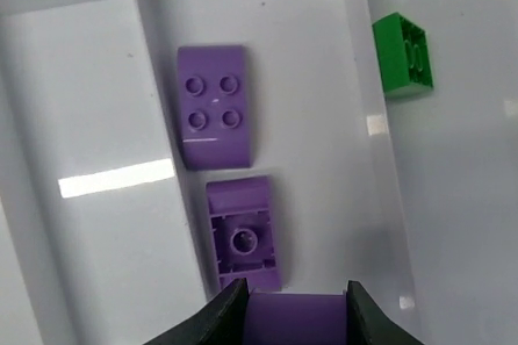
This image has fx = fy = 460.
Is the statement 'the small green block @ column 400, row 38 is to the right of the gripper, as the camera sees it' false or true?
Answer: true
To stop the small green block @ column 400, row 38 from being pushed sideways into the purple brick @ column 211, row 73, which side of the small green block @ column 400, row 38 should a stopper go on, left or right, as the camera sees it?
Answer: left
